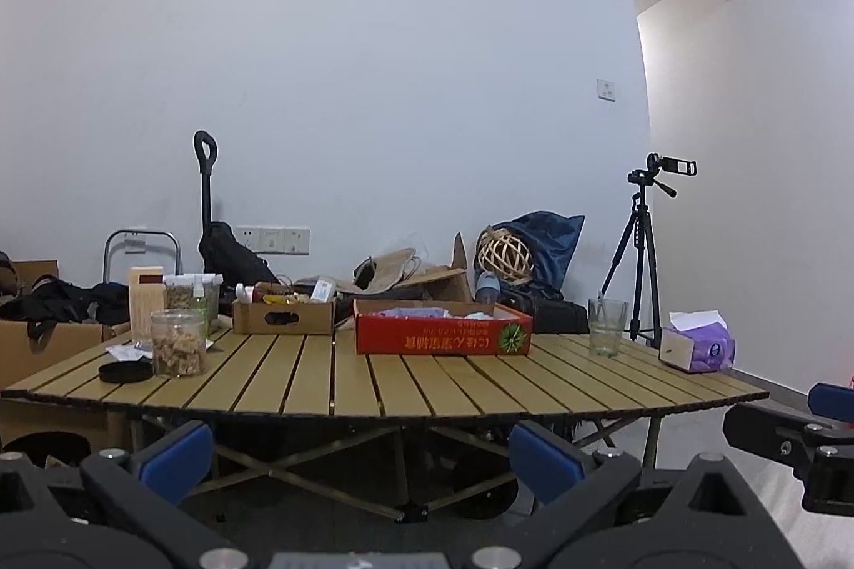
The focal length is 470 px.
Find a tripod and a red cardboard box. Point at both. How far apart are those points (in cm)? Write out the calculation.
Tripod: pixel (642, 260), depth: about 137.5 cm
Red cardboard box: pixel (442, 336), depth: about 82.4 cm
Difference in the image plane: about 83.6 cm
Depth difference = 137.5 - 82.4 = 55.1 cm
Distance = sqrt(difference in the image plane^2 + depth difference^2) = sqrt(83.6^2 + 55.1^2) = 100.1 cm
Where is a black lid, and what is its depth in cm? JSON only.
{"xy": [125, 372], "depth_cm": 61.1}
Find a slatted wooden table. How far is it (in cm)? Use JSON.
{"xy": [367, 385], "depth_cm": 64.8}
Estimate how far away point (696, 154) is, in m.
2.28
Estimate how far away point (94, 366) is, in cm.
66.3
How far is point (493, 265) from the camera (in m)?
1.48
